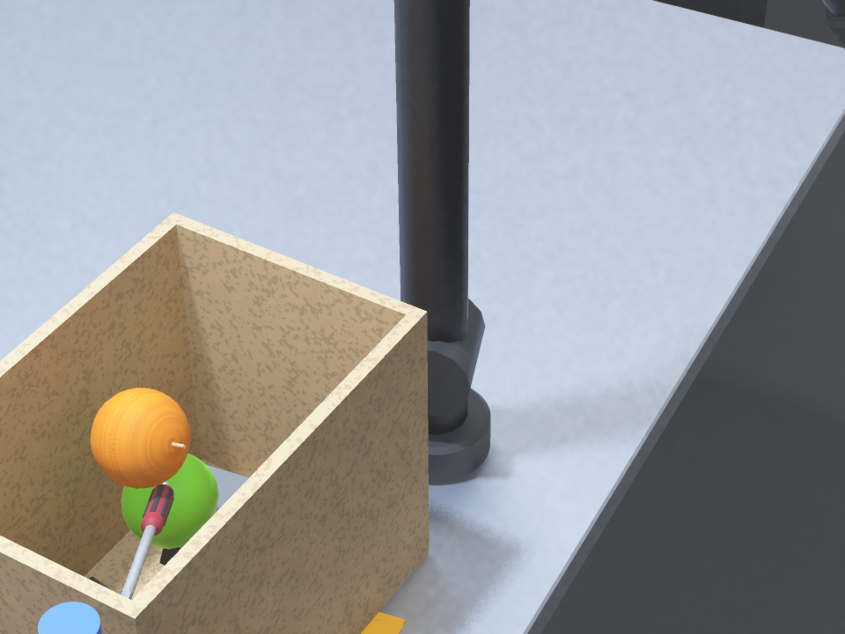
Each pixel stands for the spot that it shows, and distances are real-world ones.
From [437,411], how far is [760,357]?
1489 mm

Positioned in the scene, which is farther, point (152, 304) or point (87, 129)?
point (87, 129)

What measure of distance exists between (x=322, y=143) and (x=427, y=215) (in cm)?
48.3

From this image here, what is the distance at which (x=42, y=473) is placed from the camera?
52.53 inches

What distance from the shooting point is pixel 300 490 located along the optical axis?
1.23 meters

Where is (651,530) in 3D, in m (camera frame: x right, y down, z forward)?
(0.292, 0.271, 2.619)

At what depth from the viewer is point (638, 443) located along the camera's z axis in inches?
60.14

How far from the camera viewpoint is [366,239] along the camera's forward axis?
1718 mm

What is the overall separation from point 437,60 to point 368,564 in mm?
335

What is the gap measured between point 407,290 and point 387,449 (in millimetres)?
137

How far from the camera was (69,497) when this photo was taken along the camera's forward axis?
4.506ft

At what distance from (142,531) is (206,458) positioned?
0.20 meters

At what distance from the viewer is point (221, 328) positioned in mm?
1410

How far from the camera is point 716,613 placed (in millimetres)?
2512

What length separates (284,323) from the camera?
137.0 cm

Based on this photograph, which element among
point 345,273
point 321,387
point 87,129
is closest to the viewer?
point 321,387

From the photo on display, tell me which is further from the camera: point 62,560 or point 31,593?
point 62,560

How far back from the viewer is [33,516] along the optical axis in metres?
1.34

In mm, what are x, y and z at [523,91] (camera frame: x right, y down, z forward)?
(92, -207, 1884)

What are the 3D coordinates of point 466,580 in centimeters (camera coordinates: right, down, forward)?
(3.1, 18.2, 142.4)

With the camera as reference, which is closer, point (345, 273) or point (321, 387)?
point (321, 387)

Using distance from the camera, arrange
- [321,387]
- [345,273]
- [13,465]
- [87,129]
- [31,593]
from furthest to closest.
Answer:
[87,129], [345,273], [321,387], [13,465], [31,593]

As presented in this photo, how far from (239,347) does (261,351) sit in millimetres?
19
